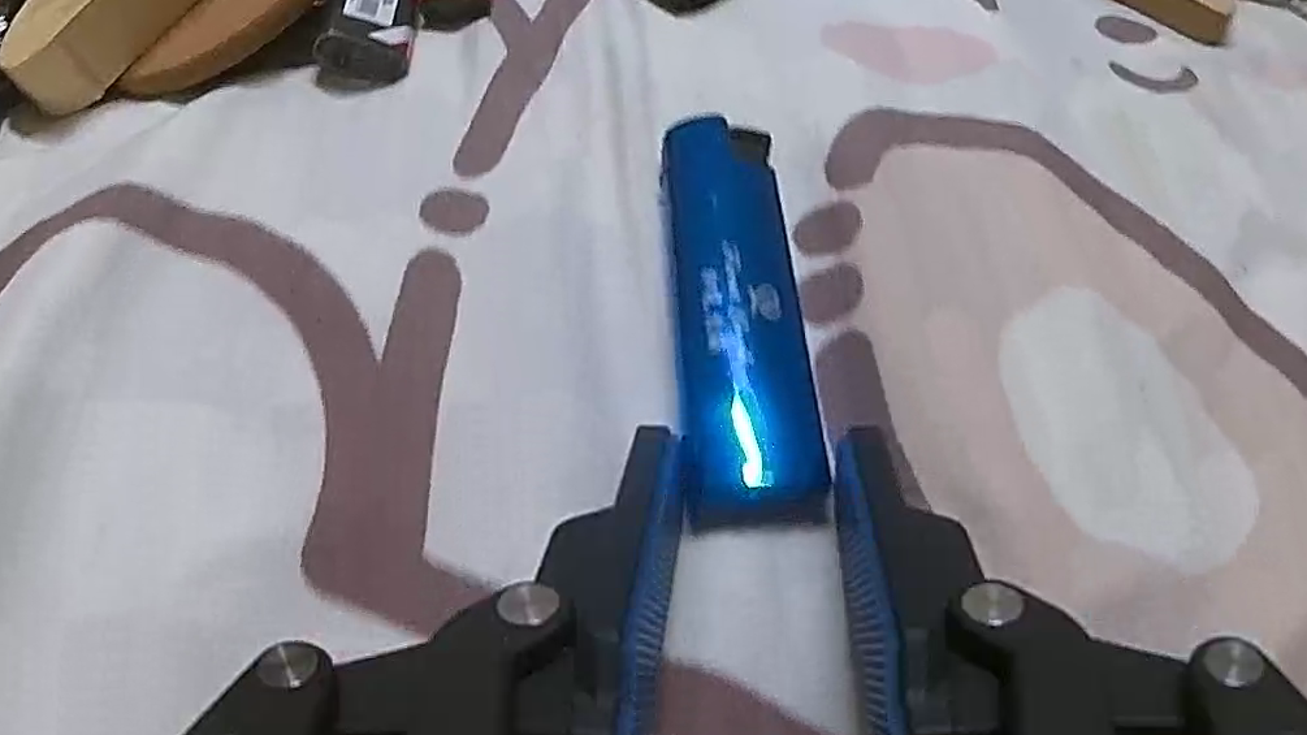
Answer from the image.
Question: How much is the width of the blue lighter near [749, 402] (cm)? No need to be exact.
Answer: 2

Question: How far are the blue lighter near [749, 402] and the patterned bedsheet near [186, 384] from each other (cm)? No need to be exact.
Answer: 9

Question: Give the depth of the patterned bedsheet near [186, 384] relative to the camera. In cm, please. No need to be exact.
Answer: 11

